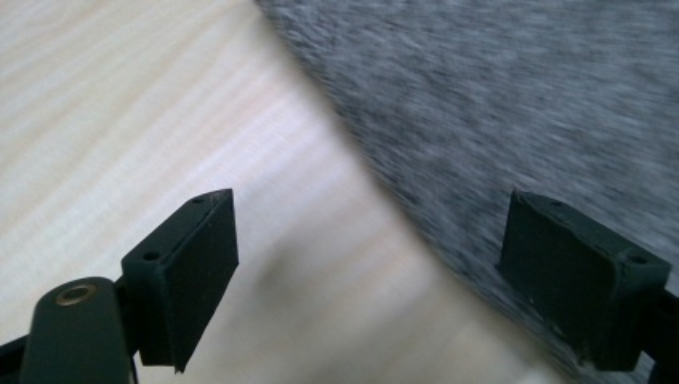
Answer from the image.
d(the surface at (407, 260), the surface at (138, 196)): 10 cm
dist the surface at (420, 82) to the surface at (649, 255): 8 cm
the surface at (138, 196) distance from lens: 13 cm
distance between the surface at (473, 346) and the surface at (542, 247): 4 cm
